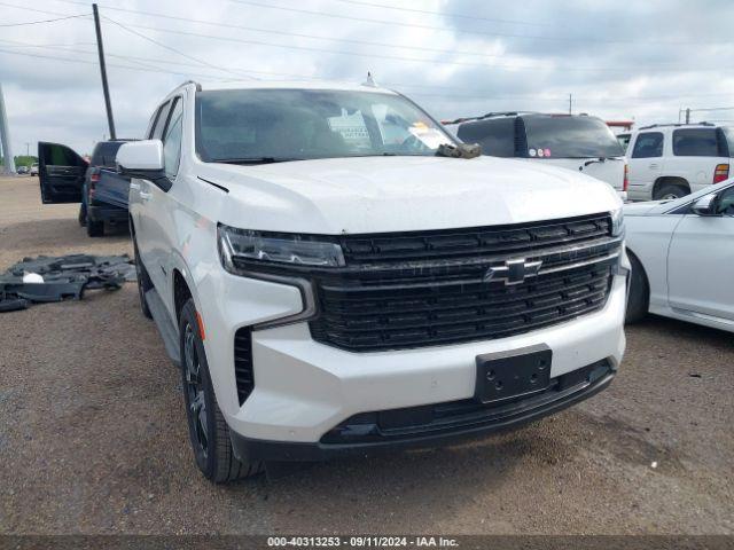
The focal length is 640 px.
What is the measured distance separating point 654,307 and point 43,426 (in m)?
4.39

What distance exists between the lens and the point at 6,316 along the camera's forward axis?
245 inches

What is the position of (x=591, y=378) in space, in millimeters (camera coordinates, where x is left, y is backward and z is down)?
(-1004, -2852, 465)

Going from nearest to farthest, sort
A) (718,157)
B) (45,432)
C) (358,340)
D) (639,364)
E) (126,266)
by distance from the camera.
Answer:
(358,340), (45,432), (639,364), (126,266), (718,157)

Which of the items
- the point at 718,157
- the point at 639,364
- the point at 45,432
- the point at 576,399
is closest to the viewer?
the point at 576,399

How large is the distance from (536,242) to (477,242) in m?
0.29

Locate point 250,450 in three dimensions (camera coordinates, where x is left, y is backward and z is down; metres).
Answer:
(0.44, -2.41, 0.67)

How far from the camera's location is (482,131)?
10.2 m

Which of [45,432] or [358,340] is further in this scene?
[45,432]

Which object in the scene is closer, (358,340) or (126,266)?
(358,340)

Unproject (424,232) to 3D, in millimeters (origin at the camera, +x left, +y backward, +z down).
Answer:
(-212, -2332, -158)

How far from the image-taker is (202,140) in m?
3.46

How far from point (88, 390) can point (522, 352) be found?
119 inches

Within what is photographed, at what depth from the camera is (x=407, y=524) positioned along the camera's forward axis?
104 inches

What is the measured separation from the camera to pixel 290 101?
12.8 ft

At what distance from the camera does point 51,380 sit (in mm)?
4379

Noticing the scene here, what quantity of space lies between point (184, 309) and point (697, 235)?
372cm

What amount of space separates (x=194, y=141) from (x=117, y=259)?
6.11 m

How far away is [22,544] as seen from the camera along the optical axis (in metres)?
2.56

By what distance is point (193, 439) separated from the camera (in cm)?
308

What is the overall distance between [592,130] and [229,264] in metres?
8.61

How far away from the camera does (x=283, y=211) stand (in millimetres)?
2354

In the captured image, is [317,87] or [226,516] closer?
[226,516]
